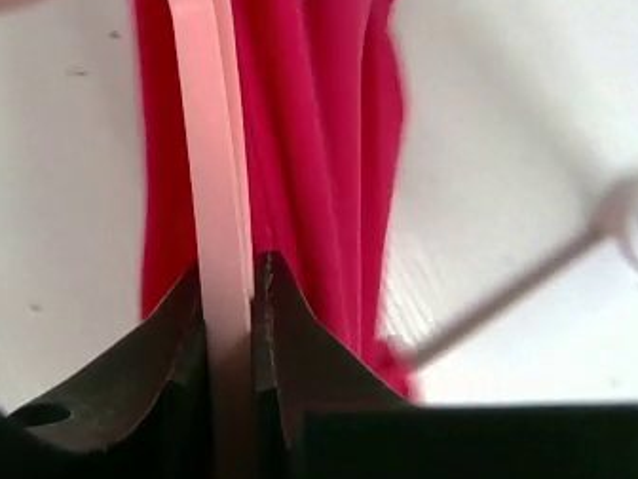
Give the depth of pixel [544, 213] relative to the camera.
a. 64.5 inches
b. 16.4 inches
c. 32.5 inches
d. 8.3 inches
b.
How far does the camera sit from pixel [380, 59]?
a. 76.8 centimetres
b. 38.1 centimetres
b.
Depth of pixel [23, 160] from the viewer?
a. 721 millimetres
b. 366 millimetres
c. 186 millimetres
b.
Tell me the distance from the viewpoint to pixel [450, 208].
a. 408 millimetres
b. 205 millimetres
a.
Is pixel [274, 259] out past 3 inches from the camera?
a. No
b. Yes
b.
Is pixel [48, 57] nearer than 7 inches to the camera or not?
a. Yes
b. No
b.
